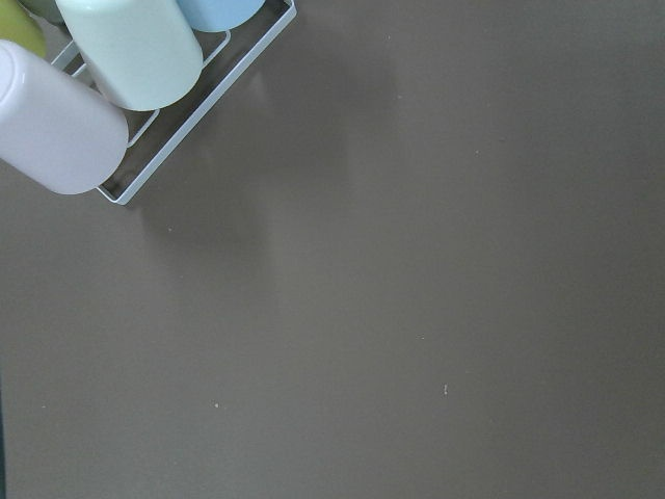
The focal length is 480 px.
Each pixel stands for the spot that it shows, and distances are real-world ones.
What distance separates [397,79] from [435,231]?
131 mm

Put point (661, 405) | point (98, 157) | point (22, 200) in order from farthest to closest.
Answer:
point (22, 200) > point (661, 405) > point (98, 157)

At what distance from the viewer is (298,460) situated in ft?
1.276

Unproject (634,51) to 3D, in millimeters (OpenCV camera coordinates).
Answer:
(244, -163, 389)

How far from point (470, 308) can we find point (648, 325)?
0.137m

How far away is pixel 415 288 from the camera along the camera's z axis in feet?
1.282

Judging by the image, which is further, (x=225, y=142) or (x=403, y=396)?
(x=225, y=142)

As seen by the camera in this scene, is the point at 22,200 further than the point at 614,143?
Yes

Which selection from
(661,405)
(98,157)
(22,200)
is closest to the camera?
(98,157)

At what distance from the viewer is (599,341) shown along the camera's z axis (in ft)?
1.236

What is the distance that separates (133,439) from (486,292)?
314 millimetres

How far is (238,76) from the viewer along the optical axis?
1.359ft

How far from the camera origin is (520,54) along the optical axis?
0.396 meters

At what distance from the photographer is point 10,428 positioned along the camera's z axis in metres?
0.409

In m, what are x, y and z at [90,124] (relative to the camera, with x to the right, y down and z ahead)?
(-0.154, -0.082, 0.307)

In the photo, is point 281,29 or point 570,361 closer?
point 570,361

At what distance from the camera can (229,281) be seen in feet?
1.323

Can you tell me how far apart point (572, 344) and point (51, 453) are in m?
0.436

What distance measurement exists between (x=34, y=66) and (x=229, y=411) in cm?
27.9

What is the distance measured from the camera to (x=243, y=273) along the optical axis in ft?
1.321

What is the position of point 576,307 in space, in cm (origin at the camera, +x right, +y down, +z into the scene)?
(19.1, 4.3, 38.0)

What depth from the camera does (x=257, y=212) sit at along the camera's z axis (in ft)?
1.330

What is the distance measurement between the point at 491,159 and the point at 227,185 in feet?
0.722
